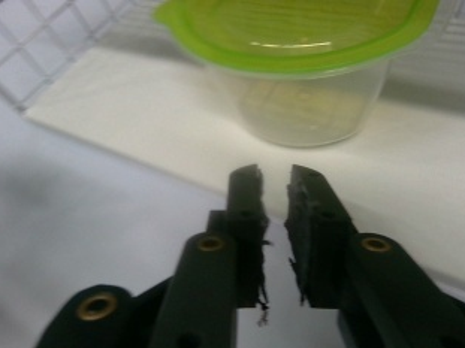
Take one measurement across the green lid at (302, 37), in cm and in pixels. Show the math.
Actual size ≈ 8.4 cm
Endpoints: (175, 37), (419, 37)
Size in the image = 419 − 175 = 244 px
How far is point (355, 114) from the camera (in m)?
0.16
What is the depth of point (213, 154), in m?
0.17
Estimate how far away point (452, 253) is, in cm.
12.1
